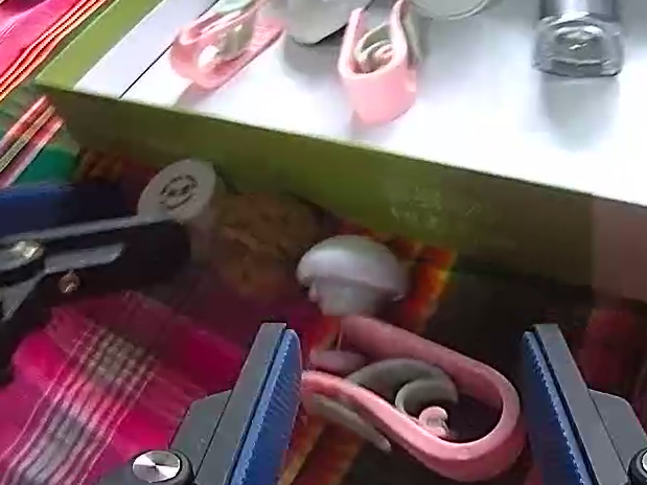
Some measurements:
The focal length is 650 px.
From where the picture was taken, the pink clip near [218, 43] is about 0.231 metres away.
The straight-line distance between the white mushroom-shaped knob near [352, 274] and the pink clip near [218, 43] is 0.129 metres.
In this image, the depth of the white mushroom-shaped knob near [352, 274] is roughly 0.141 metres.
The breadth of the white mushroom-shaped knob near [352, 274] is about 0.020 metres.
